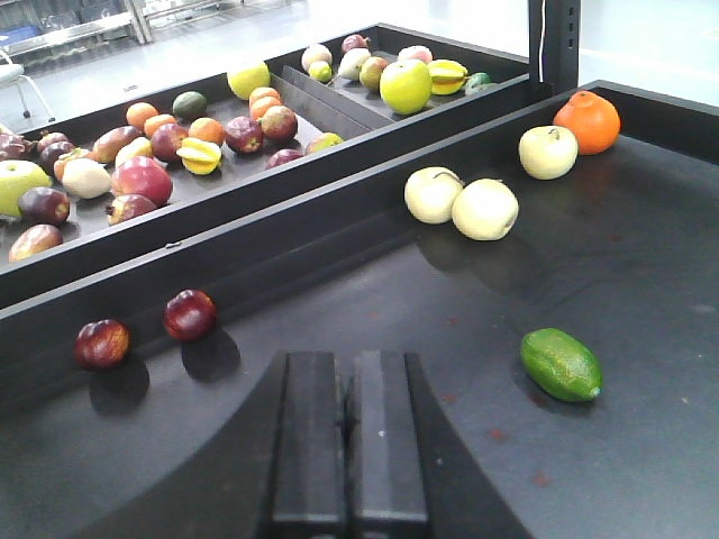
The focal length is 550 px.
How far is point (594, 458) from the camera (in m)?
0.468
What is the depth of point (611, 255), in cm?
68.2
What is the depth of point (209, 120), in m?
1.177
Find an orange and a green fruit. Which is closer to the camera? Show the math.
Orange: at (588, 115), depth ≈ 85.1 cm
Green fruit: at (560, 364), depth ≈ 50.3 cm
Comparison: 50.3 < 85.1
Answer: green fruit
